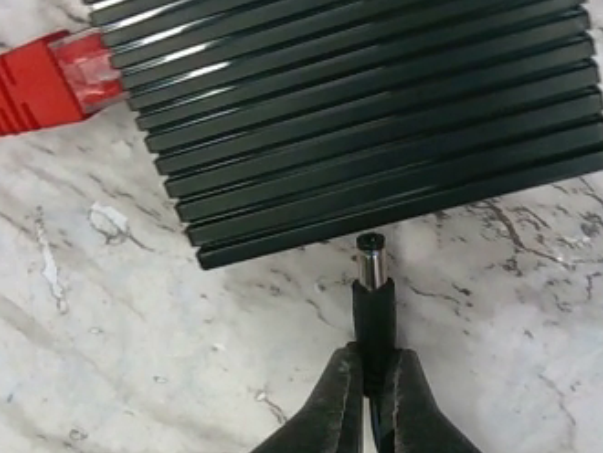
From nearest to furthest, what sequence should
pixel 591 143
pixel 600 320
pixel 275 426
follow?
pixel 591 143 < pixel 600 320 < pixel 275 426

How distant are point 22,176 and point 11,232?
0.013 metres

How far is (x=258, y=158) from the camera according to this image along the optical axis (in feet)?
0.353

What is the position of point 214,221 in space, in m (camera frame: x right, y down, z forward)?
(-0.013, -0.001, 0.113)

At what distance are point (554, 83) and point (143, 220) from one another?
8.4cm

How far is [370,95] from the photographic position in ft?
0.332

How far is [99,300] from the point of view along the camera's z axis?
0.155 meters

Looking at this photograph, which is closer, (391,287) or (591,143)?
(591,143)

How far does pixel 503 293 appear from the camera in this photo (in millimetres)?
139

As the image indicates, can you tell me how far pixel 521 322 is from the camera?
141 millimetres

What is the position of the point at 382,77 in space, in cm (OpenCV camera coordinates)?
(1.1, -2.0, 9.9)

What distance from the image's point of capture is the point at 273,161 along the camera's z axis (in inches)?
4.21

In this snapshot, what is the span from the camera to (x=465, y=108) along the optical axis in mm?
99

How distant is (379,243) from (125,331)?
60 millimetres

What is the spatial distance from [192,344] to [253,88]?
7.1cm

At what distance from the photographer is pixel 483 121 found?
0.327 feet

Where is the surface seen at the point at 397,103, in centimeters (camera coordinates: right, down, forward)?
(1.3, -1.7, 10.0)

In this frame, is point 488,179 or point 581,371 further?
point 581,371

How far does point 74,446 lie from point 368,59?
0.122 m

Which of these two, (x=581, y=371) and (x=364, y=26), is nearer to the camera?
(x=364, y=26)

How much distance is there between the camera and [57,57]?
117mm

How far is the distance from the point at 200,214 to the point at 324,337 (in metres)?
0.049

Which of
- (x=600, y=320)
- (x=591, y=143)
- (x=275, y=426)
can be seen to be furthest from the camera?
(x=275, y=426)
